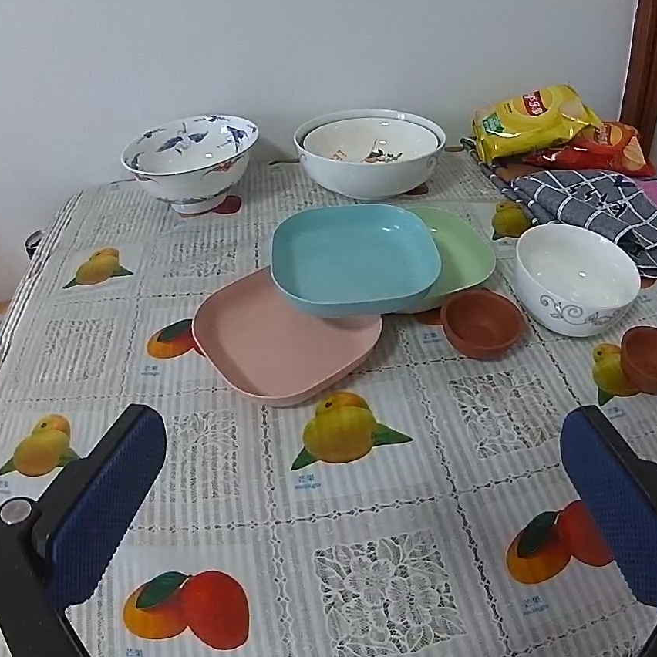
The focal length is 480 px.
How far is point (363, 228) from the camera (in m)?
0.46
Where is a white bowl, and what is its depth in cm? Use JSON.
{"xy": [575, 278], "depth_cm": 43.7}
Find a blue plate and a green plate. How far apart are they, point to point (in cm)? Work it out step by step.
Blue plate: pixel (353, 257), depth: about 43.7 cm
Green plate: pixel (469, 261), depth: about 48.3 cm
Difference across the image: about 11.8 cm
Depth difference = 48.3 - 43.7 = 4.6 cm
Distance = sqrt(difference across the image^2 + depth difference^2) = sqrt(11.8^2 + 4.6^2) = 12.7 cm
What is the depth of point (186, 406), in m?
0.35
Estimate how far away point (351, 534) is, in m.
0.27
